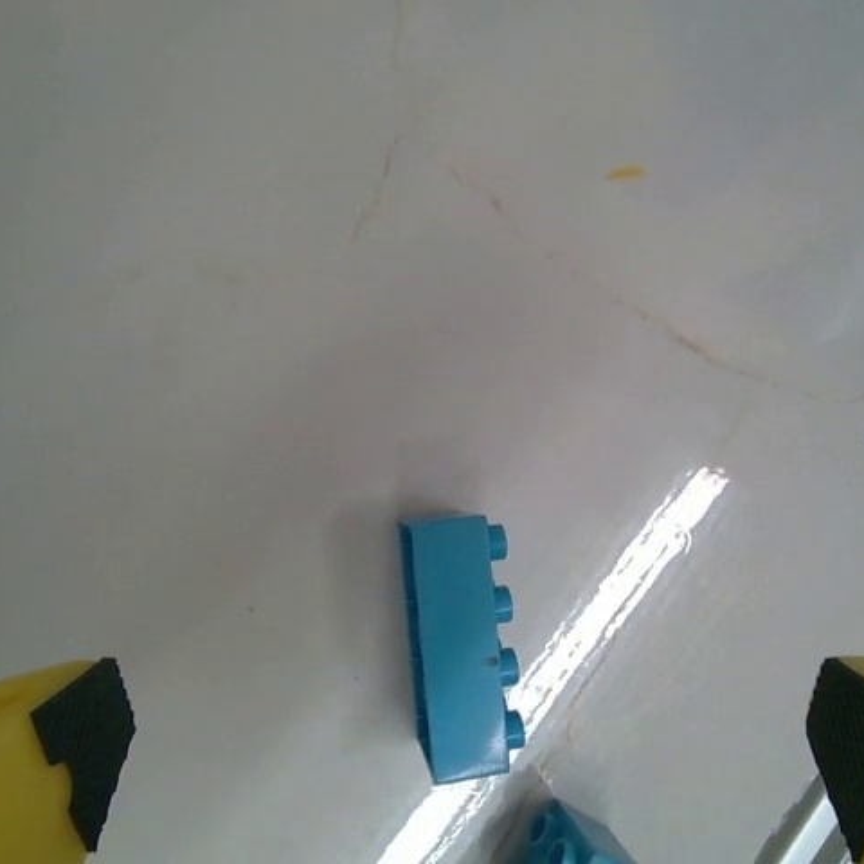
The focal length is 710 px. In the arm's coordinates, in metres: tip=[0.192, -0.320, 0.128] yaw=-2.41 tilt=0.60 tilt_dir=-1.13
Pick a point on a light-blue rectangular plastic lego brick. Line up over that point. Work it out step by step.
Light-blue rectangular plastic lego brick: pixel (461, 665)
Where the gripper would land: (391, 602)
Gap right in the picture ≈ 0.015 m
Gap up in the picture ≈ -0.013 m
Picture right, in the arm's axes = (cos(yaw), sin(yaw)) = (cos(-2.41), sin(-2.41)) = (-0.744, -0.668)
Picture up, in the arm's axes = (-sin(yaw), cos(yaw)) = (0.668, -0.744)
Move = gap right × picture right + gap up × picture up = 0.015 × (-0.744, -0.668) + (-0.013) × (0.668, -0.744) = (-0.020, 0.000) m
New position = tip + move = (0.192, -0.320) + (-0.020, 0.000) = (0.172, -0.320) m
Distance to move = √((-0.020)² + 0.000²) = 0.02000 m
Lined up before the move (within 0.02 m)? 0.02000 ≥ 0.02, so no
